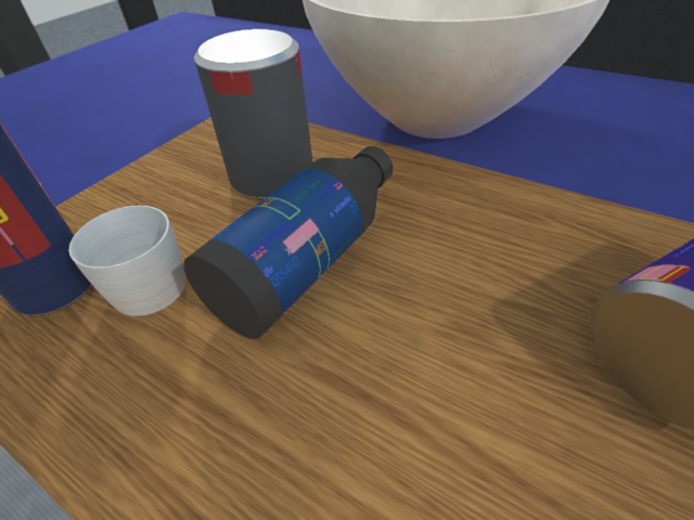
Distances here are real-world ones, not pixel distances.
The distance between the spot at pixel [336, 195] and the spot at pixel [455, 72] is 12.8 centimeters.
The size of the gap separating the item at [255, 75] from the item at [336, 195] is 3.2 centimeters.
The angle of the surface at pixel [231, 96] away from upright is 0°.
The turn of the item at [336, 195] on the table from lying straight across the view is 55°.
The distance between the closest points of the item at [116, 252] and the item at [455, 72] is 17.9 centimeters.
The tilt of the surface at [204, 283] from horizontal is 90°.
